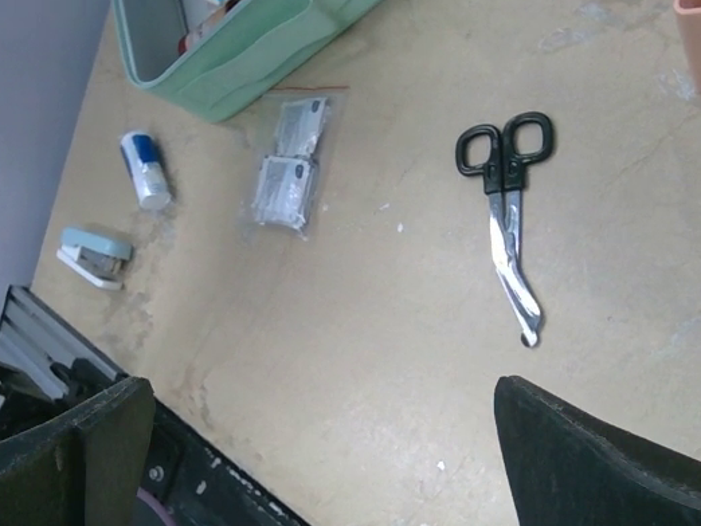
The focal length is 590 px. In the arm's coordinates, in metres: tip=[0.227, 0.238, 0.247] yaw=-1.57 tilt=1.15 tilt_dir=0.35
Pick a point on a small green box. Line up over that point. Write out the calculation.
Small green box: pixel (277, 28)
Where the gripper would land: (578, 397)
Gap right in the picture ≈ -0.178 m
Gap up in the picture ≈ 0.270 m
Picture right, in the arm's axes = (cos(yaw), sin(yaw)) = (cos(-1.57), sin(-1.57)) = (0.001, -1.000)
Picture up, in the arm's axes = (-sin(yaw), cos(yaw)) = (1.000, 0.001)
Move = gap right * picture right + gap up * picture up = -0.178 * (0.001, -1.000) + 0.270 * (1.000, 0.001) = (0.270, 0.178) m
Target = tip + move = (0.227, 0.238) + (0.270, 0.178) = (0.497, 0.416) m
Length of the move = sqrt(0.270^2 + 0.178^2) = 0.323 m
Lined up already (within 0.02 m)? 0.323 >= 0.02, so no
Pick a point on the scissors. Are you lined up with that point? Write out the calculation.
Scissors: pixel (501, 171)
Where the gripper would land: (578, 397)
Gap right in the picture ≈ -0.036 m
Gap up in the picture ≈ 0.142 m
Picture right, in the arm's axes = (cos(yaw), sin(yaw)) = (cos(-1.57), sin(-1.57)) = (0.001, -1.000)
Picture up, in the arm's axes = (-sin(yaw), cos(yaw)) = (1.000, 0.001)
Move = gap right * picture right + gap up * picture up = -0.036 * (0.001, -1.000) + 0.142 * (1.000, 0.001) = (0.142, 0.036) m
Target = tip + move = (0.227, 0.238) + (0.142, 0.036) = (0.369, 0.274) m
Length of the move = sqrt(0.142^2 + 0.036^2) = 0.146 m
Lined up (within 0.02 m)? 0.146 >= 0.02, so no
